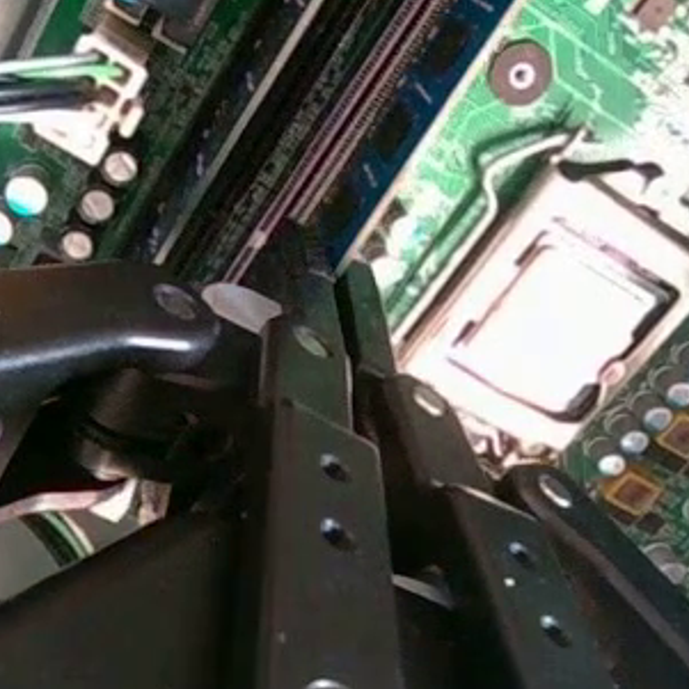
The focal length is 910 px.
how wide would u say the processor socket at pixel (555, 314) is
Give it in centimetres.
approx. 5.4 centimetres
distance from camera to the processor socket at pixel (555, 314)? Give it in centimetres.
approx. 18.9 centimetres
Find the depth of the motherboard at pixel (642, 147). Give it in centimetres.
approx. 17.7 centimetres
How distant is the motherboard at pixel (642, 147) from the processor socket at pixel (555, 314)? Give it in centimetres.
approx. 3.7 centimetres
